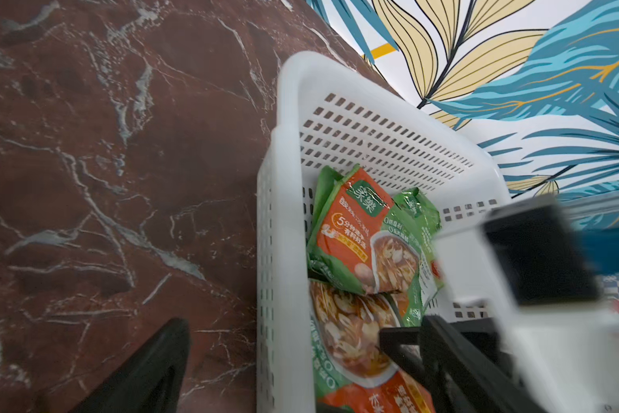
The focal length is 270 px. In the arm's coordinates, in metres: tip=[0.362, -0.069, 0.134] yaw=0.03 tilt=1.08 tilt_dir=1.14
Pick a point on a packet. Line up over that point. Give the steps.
Packet: at (361, 382)
Going straight down, the gripper lands at: (275, 325)
Error right in the picture ~ 0.109 m
Error up in the picture ~ -0.038 m
Picture right, in the arm's axes = (cos(yaw), sin(yaw)) = (cos(0.03), sin(0.03)) = (1.000, 0.030)
Picture up, in the arm's axes = (-sin(yaw), cos(yaw)) = (-0.030, 1.000)
Move = error right * picture right + error up * picture up = 0.109 * (1.000, 0.030) + (-0.038) * (-0.030, 1.000) = (0.110, -0.035) m
Target = tip + move = (0.362, -0.069) + (0.110, -0.035) = (0.472, -0.104) m
Distance to move = sqrt(0.110**2 + (-0.035)**2) = 0.115 m
Lined up to begin with (within 0.02 m)? 0.115 >= 0.02, so no
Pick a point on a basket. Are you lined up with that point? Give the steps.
Basket: at (342, 124)
Going straight down, the gripper lands at: (275, 325)
Error right in the picture ~ 0.073 m
Error up in the picture ~ 0.138 m
Picture right, in the arm's axes = (cos(yaw), sin(yaw)) = (cos(0.03), sin(0.03)) = (1.000, 0.030)
Picture up, in the arm's axes = (-sin(yaw), cos(yaw)) = (-0.030, 1.000)
Move = error right * picture right + error up * picture up = 0.073 * (1.000, 0.030) + 0.138 * (-0.030, 1.000) = (0.069, 0.140) m
Target = tip + move = (0.362, -0.069) + (0.069, 0.140) = (0.431, 0.071) m
Distance to move = sqrt(0.069**2 + 0.140**2) = 0.156 m
Lined up (within 0.02 m)? 0.156 >= 0.02, so no
